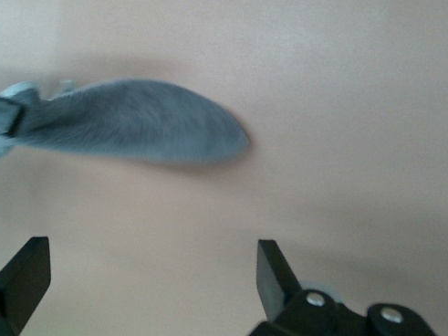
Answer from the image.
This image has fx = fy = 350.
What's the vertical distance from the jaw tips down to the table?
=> I'd estimate 29.8 cm.
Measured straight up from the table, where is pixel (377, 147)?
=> Its height is 0.0 cm.
